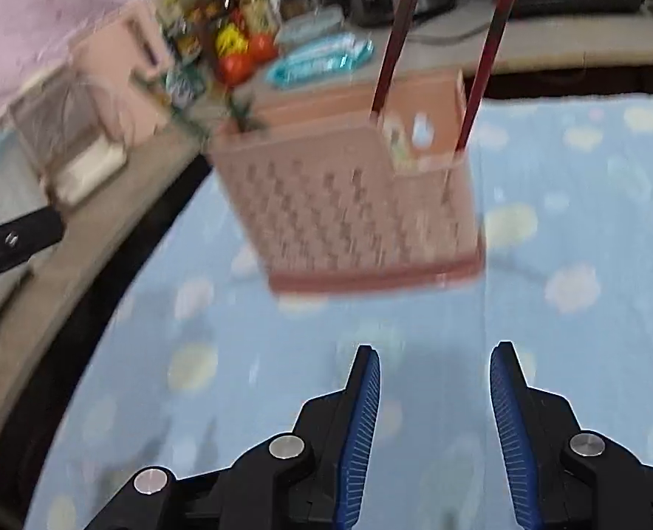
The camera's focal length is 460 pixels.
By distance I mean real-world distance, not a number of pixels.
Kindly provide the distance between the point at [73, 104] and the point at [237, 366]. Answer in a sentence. distance from the point at [73, 104] to the point at [237, 366] is roughly 71.8 cm
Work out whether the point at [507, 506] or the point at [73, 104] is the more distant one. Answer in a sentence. Of the point at [507, 506] and the point at [73, 104], the more remote from the camera is the point at [73, 104].
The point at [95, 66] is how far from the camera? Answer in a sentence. The camera sees the point at [95, 66] at a depth of 69.8 cm.
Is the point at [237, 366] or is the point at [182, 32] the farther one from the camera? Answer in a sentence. Given the point at [237, 366] and the point at [182, 32], the farther one from the lens is the point at [182, 32].
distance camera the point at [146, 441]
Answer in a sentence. The point at [146, 441] is at a depth of 33.9 cm.
